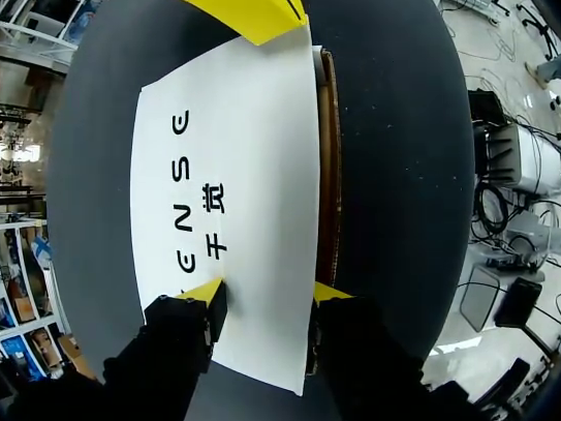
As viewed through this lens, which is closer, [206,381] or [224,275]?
[224,275]

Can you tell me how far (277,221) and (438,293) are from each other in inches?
5.29

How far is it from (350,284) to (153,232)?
137 millimetres

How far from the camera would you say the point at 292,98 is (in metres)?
0.085

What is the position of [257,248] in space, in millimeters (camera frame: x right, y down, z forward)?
(-10, 18, 100)

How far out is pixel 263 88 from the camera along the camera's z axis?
0.292ft

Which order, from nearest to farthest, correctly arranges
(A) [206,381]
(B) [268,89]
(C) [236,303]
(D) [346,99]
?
(B) [268,89] → (C) [236,303] → (D) [346,99] → (A) [206,381]

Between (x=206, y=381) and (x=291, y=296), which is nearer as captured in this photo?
(x=291, y=296)

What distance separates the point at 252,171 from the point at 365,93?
9.8 centimetres

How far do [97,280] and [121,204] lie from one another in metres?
0.148

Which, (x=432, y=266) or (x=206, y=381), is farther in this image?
(x=206, y=381)

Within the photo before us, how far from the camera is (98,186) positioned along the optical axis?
199 mm

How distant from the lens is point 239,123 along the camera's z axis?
0.316ft

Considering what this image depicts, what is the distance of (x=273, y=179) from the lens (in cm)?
9.3

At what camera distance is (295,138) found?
0.287ft

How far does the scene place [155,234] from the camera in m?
0.126

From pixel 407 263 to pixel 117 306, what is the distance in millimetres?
327

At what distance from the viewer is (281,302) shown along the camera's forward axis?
0.097 m

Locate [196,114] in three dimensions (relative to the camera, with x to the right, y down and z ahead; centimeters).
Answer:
(-4.5, -5.2, 10.4)

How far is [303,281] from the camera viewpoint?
0.092 meters

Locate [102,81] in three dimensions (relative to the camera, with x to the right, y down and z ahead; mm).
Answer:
(-254, -187, 194)

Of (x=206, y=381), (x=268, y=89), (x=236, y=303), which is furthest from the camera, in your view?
(x=206, y=381)

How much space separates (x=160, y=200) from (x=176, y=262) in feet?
0.130
